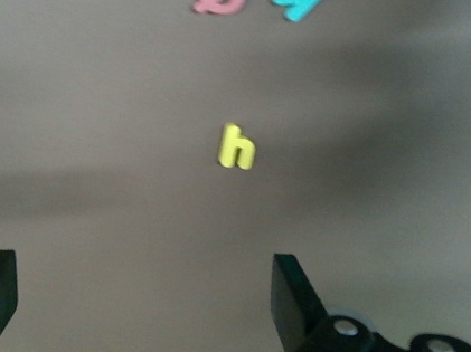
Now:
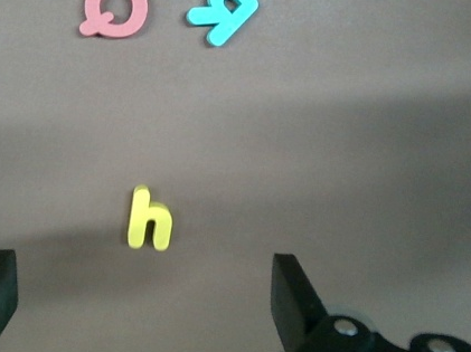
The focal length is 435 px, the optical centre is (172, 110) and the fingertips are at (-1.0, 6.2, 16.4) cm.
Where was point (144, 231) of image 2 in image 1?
[233, 155]
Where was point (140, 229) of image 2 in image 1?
[230, 153]
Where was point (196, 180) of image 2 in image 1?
[273, 118]
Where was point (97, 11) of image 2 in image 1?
out of view
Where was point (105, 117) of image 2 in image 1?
[208, 72]
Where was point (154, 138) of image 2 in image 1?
[244, 87]
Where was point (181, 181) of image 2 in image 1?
[263, 118]
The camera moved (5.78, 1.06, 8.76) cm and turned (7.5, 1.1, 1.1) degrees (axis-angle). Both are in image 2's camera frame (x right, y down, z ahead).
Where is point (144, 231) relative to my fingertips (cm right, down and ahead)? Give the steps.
Same point in image 1: (233, 155)
Lens distortion: small
Corrected for the turn = (233, 155) rotated by (-7.5, -1.1, -1.1) degrees = (227, 212)
Parallax in x = 227 - 144 = 83 px
Pixels from centre = 227 - 172 = 55 px
Depth = (focal length * move right - pixels from centre * move ahead) / parallax = (435 * 5.78 - 55 * 8.76) / 83 = (2514.3 - 481.8) / 83 = 2032.5 / 83 = 24.5 cm
Right of the camera = (x - centre x) * depth / focal length = (144 - 172) * 24.5 / 435 = -1.6 cm
Down from the camera = (y - centre y) * depth / focal length = (231 - 110) * 24.5 / 435 = 6.8 cm
Offset = (right, down, depth) - fingertips = (-1.6, 6.8, 24.5) - (-1.0, 6.2, 16.4) = (-0.6, 0.6, 8.1) cm
If I closed now, would that point be between the fingertips? no
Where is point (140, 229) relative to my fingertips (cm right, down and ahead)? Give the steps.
Same point in image 1: (230, 153)
Lens distortion: small
Corrected for the turn = (230, 153) rotated by (-7.5, -1.1, -1.1) degrees = (224, 210)
Parallax in x = 224 - 140 = 84 px
Pixels from centre = 224 - 172 = 52 px
Depth = (focal length * move right - pixels from centre * move ahead) / parallax = (435 * 5.78 - 52 * 8.76) / 84 = (2514.3 - 455.52) / 84 = 2058.78 / 84 = 24.5 cm
Right of the camera = (x - centre x) * depth / focal length = (140 - 172) * 24.5 / 435 = -1.8 cm
Down from the camera = (y - centre y) * depth / focal length = (229 - 110) * 24.5 / 435 = 6.7 cm
Offset = (right, down, depth) - fingertips = (-1.8, 6.7, 24.5) - (-1.0, 6.2, 16.4) = (-0.8, 0.5, 8.1) cm
If I closed now, would that point be between the fingertips? no
